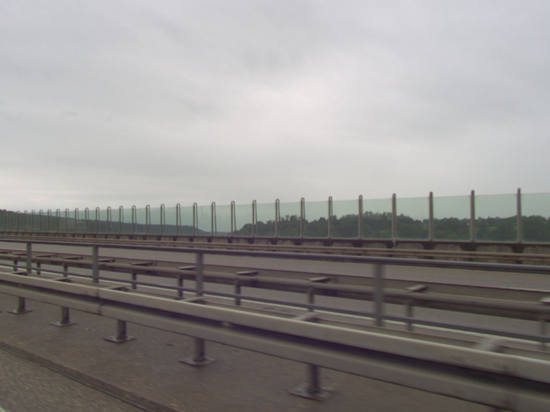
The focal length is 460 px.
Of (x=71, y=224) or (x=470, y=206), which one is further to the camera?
(x=71, y=224)

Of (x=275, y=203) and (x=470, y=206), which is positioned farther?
(x=275, y=203)

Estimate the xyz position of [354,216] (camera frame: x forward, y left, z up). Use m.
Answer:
(27.37, -4.57, -0.59)

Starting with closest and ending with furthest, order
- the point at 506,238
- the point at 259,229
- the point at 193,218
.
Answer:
the point at 506,238
the point at 259,229
the point at 193,218

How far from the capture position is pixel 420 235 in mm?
25129

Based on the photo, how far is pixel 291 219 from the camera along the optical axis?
30187mm

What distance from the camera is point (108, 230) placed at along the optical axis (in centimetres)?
4284

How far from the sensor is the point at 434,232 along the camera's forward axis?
25.0m

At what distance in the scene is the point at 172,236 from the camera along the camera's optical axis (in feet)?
122

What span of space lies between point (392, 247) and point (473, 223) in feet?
13.9

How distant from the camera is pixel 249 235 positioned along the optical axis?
32141 millimetres

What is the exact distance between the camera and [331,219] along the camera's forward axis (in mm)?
28095

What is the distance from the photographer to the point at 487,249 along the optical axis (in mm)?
23024

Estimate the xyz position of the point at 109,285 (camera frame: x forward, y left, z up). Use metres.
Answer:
(11.99, 4.41, -2.06)

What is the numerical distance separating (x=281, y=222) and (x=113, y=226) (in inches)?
769

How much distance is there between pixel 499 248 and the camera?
22.8 metres

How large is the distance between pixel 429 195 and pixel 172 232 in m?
20.6

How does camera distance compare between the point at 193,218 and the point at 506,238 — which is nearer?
the point at 506,238

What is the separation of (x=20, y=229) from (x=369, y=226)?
153 ft

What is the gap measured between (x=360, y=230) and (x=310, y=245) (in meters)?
3.40

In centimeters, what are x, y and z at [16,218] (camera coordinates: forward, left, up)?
(5486, 3185, -151)

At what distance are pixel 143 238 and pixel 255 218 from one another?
12.4m

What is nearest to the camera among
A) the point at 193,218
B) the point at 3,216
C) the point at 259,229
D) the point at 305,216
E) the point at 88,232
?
the point at 305,216
